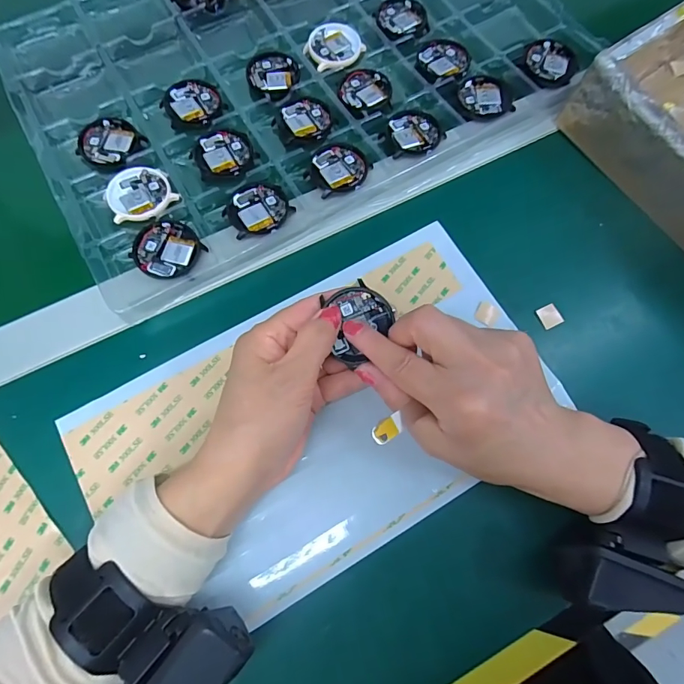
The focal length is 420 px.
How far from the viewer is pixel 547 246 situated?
0.315 meters

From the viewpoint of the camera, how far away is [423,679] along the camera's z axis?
0.783 ft

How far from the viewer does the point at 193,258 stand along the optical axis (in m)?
0.300

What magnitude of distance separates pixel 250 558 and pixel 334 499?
0.060 m

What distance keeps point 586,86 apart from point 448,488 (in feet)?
0.990

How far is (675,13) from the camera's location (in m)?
0.307

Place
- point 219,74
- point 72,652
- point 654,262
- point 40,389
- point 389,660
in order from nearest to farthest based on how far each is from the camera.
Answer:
point 72,652 < point 389,660 < point 40,389 < point 654,262 < point 219,74

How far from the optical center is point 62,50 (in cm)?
37.2

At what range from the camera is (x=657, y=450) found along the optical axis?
0.230 m

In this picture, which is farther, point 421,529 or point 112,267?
point 112,267

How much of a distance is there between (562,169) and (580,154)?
0.063 ft

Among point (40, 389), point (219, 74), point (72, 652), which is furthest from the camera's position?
point (219, 74)

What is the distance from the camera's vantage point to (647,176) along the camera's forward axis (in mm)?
304

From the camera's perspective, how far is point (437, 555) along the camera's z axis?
0.257 meters

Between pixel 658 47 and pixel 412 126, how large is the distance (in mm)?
187

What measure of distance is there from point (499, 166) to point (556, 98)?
7.3 cm

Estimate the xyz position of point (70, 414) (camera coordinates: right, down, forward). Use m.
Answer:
(-0.177, 0.047, 0.276)

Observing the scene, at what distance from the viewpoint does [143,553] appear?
0.200m

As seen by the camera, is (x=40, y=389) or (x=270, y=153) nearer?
(x=40, y=389)

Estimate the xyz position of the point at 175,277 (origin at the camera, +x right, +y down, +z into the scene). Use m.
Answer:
(-0.116, -0.045, 0.295)

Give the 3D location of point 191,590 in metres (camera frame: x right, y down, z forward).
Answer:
(-0.076, 0.126, 0.214)

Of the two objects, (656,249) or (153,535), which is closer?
(153,535)

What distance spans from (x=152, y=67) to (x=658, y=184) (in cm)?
42.3
